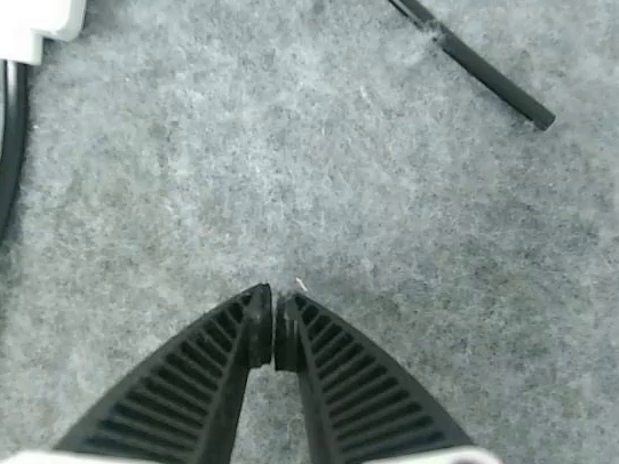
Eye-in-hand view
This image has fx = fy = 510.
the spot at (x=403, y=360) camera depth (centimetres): 14.0
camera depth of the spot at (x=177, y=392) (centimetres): 9.1
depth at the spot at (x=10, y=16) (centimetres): 13.2
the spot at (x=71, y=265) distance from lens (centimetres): 13.0
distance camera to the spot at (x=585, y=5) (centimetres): 15.2
